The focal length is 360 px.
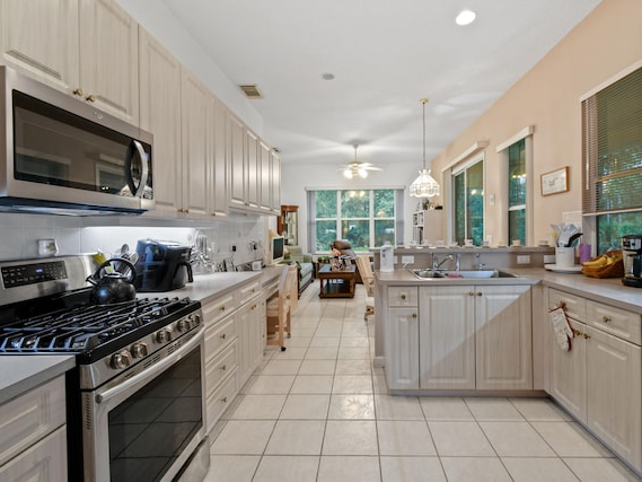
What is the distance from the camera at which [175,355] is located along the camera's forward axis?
1.55 m

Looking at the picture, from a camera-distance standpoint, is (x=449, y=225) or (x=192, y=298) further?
(x=449, y=225)

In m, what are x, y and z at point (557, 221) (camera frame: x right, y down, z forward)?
(2.20, -0.18, 3.31)

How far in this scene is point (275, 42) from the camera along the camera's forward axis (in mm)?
3150

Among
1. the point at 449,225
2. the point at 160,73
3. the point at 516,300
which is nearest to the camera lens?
the point at 160,73

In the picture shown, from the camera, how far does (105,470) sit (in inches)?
45.0

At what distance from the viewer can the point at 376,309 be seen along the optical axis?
341 centimetres

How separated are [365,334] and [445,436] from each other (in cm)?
214

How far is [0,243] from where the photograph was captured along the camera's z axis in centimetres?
151

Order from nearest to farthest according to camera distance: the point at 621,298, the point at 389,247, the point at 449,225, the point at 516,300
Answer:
the point at 621,298, the point at 516,300, the point at 389,247, the point at 449,225

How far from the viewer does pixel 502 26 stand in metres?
2.93

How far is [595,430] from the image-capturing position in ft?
6.49

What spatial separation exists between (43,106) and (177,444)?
1443mm

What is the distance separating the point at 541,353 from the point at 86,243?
2988mm

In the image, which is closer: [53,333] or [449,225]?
[53,333]

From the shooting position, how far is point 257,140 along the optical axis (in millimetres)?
3880

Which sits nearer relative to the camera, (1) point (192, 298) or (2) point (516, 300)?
(1) point (192, 298)

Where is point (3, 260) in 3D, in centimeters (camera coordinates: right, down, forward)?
(-129, 8, 149)

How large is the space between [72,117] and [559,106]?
369 centimetres

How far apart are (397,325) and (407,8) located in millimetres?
2357

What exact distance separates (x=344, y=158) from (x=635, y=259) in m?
6.47

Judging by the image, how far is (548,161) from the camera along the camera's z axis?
3.43 m

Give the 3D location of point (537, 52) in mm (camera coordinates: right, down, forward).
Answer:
(2035, -1768, 3353)
